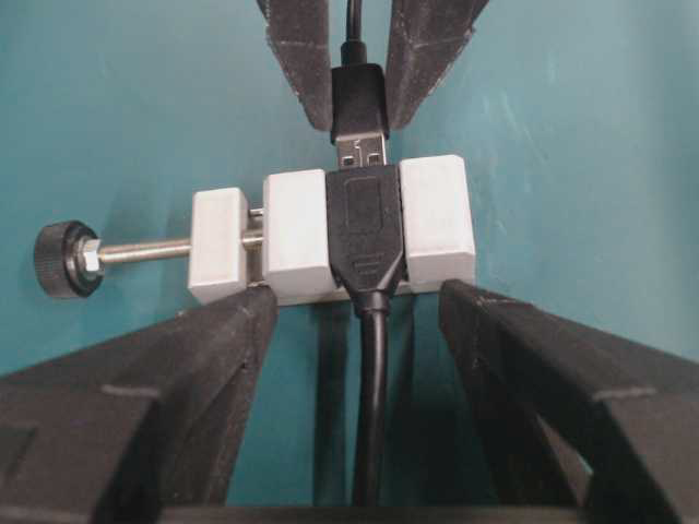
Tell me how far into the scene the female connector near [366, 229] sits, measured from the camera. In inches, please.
5.9 in, roughly.
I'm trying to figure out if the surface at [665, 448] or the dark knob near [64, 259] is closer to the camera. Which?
Pretty sure it's the surface at [665, 448].
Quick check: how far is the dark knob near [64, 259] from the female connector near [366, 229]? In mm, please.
Around 72 mm.
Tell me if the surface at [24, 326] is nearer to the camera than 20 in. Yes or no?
Yes.
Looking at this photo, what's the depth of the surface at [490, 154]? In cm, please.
Depth: 18.2 cm.
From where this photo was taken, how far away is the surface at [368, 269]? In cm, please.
About 14.5 cm.
